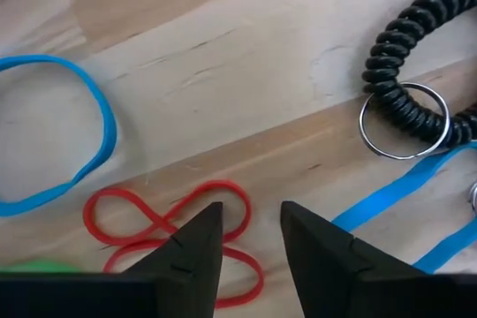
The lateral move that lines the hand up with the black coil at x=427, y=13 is 4 cm to the right.
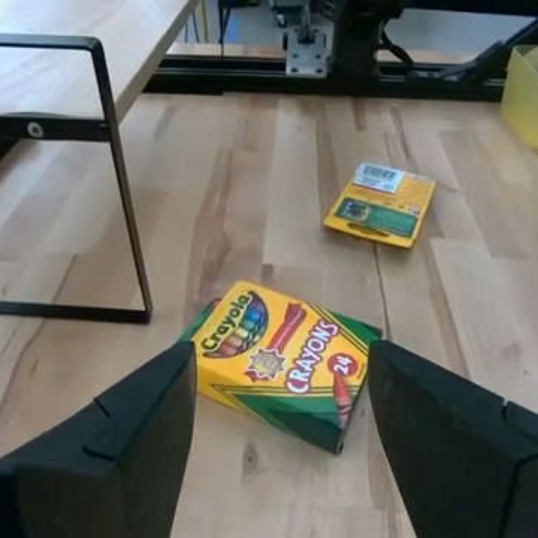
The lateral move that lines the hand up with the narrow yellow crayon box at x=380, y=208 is 10 cm to the right.
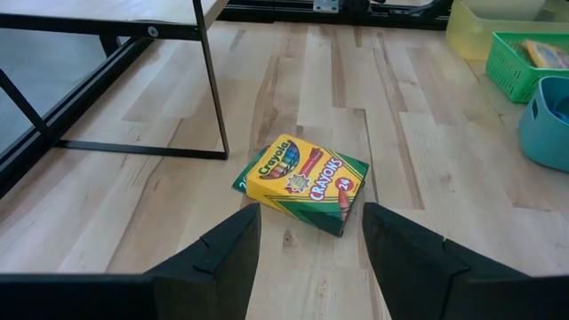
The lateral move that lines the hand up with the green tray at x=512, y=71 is 29 cm to the right.
